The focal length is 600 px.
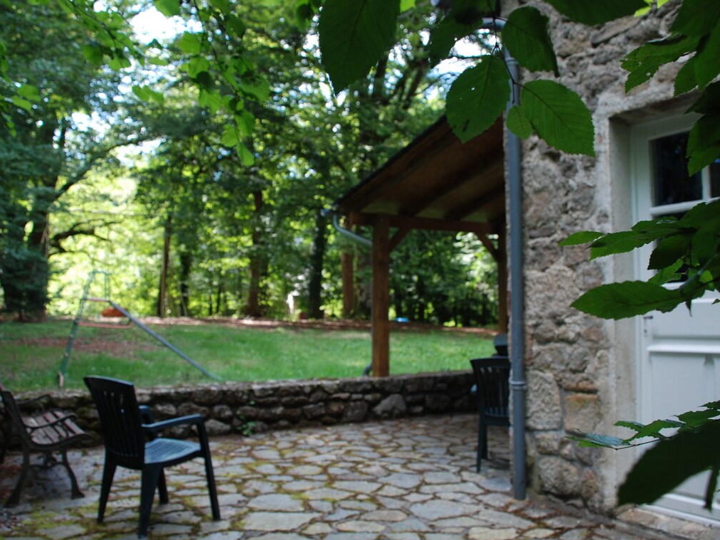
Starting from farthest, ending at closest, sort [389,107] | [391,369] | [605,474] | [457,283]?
[457,283], [389,107], [391,369], [605,474]

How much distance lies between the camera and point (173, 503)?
3.89m

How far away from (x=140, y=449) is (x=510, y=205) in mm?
2603

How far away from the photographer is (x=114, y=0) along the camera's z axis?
11955mm

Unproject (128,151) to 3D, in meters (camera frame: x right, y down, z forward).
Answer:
(-6.16, -3.16, 16.08)

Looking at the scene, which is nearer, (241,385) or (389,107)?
(241,385)

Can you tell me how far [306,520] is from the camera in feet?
11.6

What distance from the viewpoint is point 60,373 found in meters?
6.73

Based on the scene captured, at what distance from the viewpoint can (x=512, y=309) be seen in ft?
12.3

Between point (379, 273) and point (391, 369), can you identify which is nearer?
point (379, 273)

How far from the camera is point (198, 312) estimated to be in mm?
22966

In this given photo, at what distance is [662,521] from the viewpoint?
310 cm

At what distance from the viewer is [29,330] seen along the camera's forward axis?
11.2 meters

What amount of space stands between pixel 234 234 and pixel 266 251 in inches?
90.3

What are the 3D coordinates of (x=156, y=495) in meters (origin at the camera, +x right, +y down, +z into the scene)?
(-1.37, 1.52, 4.07)

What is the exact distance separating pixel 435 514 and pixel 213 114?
2.64m

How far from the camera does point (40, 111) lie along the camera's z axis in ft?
27.7

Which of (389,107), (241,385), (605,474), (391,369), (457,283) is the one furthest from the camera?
(457,283)

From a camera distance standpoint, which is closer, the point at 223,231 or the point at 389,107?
the point at 389,107

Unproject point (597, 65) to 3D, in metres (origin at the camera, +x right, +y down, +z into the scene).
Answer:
(1.33, -1.14, 3.33)

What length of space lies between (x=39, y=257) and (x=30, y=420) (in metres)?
5.87

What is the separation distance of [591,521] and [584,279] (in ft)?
4.52

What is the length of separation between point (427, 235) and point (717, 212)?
47.6ft
